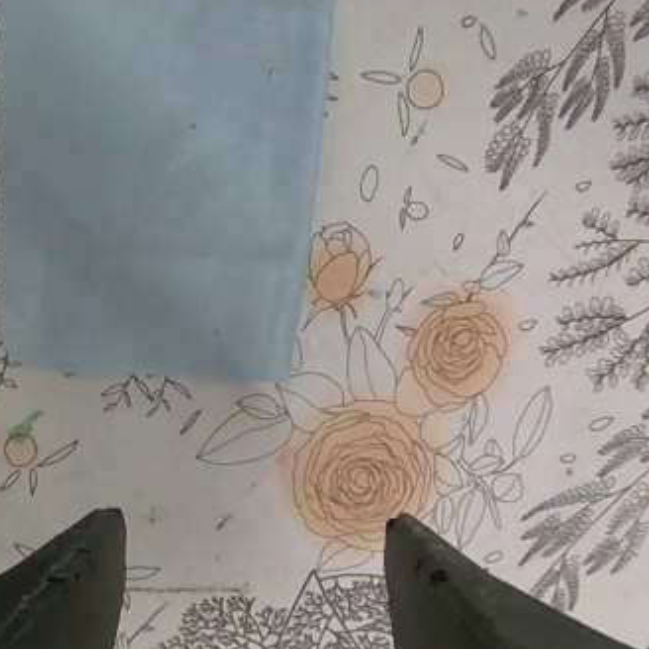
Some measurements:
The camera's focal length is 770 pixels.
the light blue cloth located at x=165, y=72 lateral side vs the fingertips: left
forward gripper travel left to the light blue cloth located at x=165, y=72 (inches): 3.7
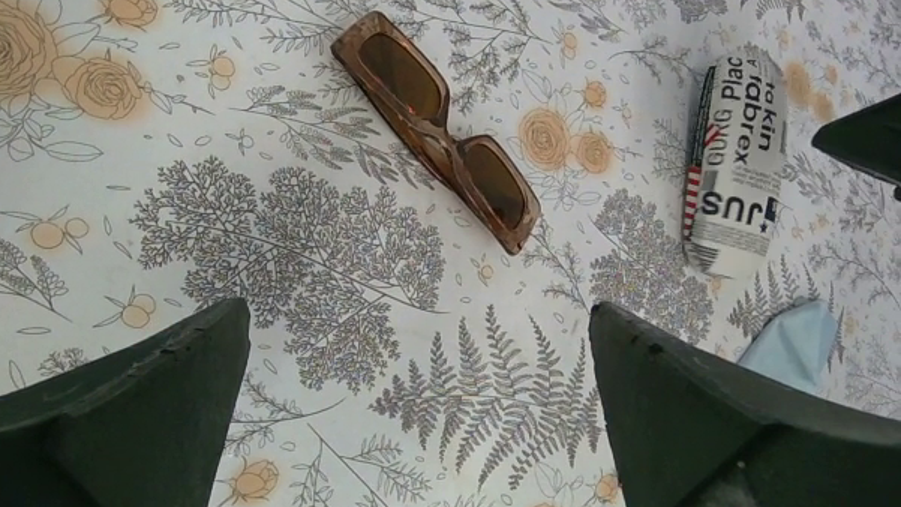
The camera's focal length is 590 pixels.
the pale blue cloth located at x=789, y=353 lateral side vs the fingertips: right
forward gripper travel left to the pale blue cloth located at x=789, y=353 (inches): 5.7
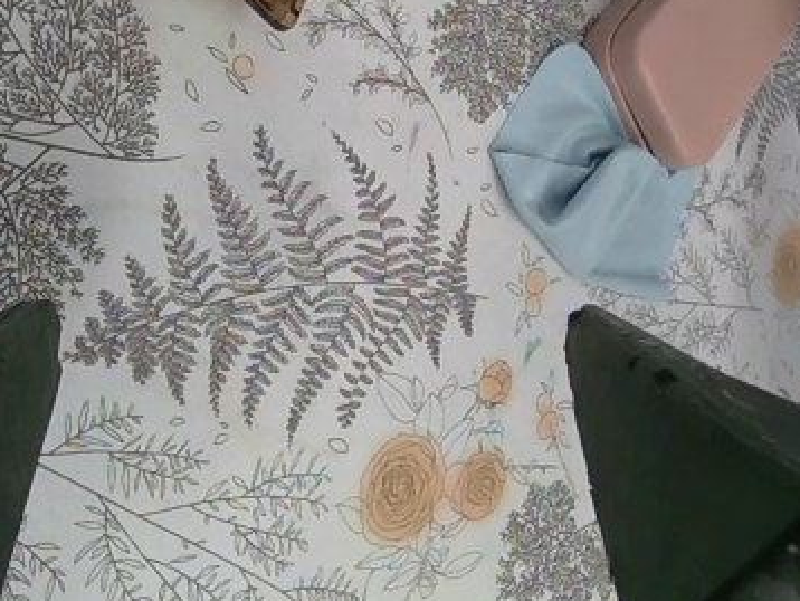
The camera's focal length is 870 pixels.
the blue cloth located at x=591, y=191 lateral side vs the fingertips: right
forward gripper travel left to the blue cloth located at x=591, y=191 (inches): 5.8
